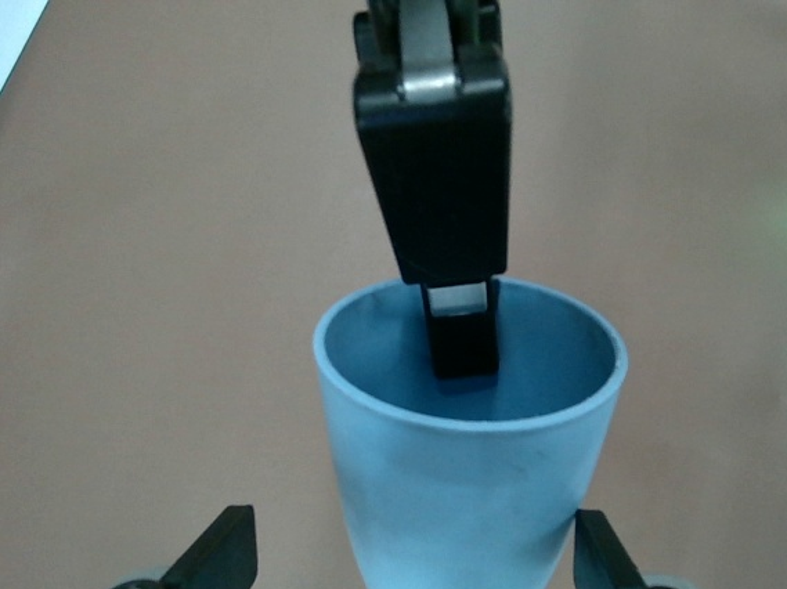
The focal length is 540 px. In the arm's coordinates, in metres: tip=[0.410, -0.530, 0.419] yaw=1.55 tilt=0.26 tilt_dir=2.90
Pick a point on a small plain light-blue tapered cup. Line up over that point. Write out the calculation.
Small plain light-blue tapered cup: at (465, 473)
Going straight down, the gripper lands at: (413, 540)
Gap right in the picture ≈ 0.014 m
Gap up in the picture ≈ 0.023 m
Picture right, in the arm's axes = (cos(yaw), sin(yaw)) = (cos(1.55), sin(1.55)) = (0.021, 1.000)
Picture up, in the arm's axes = (-sin(yaw), cos(yaw)) = (-1.000, 0.021)
Move = gap right × picture right + gap up × picture up = 0.014 × (0.021, 1.000) + 0.023 × (-1.000, 0.021) = (-0.023, 0.014) m
Target = tip + move = (0.410, -0.530) + (-0.023, 0.014) = (0.387, -0.516) m
Distance to move = √((-0.023)² + 0.014²) = 0.027 m
Lined up already (within 0.02 m)? 0.027 ≥ 0.02, so no
